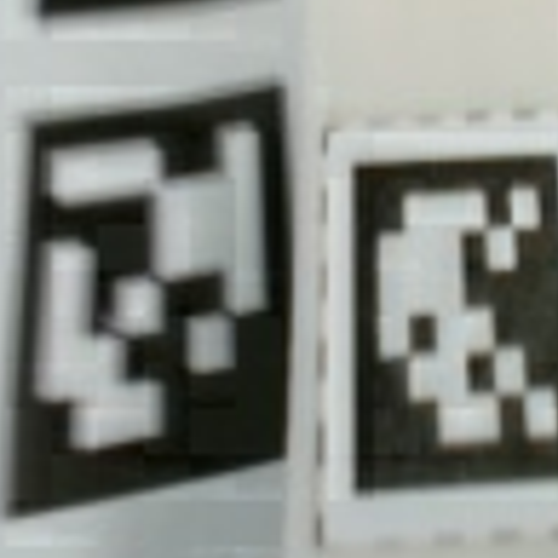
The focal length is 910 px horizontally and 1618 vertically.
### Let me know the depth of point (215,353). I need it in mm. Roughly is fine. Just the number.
157

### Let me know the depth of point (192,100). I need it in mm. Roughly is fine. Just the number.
177

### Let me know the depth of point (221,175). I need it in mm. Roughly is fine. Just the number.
169

